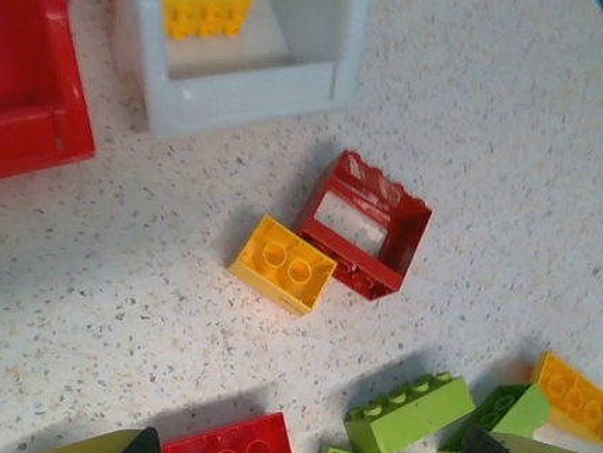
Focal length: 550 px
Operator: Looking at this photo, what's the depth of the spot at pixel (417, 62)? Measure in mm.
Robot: The distance from the camera to the spot at pixel (417, 62) is 396 mm.
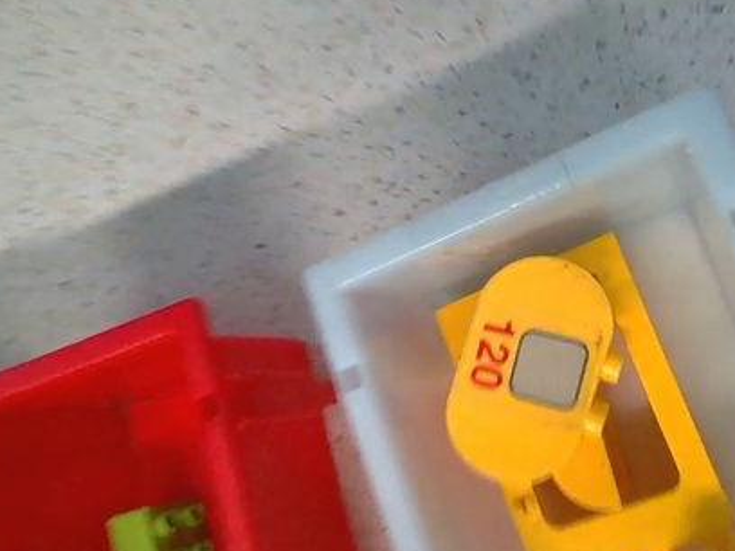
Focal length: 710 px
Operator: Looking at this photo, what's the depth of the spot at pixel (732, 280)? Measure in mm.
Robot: The distance from the camera to the spot at pixel (732, 280) is 169 mm.
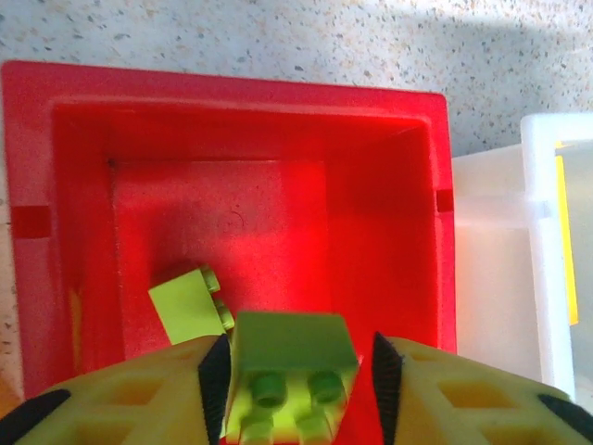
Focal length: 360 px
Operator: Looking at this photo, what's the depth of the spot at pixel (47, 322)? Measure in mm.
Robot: The distance from the camera to the spot at pixel (47, 322) is 78 mm.
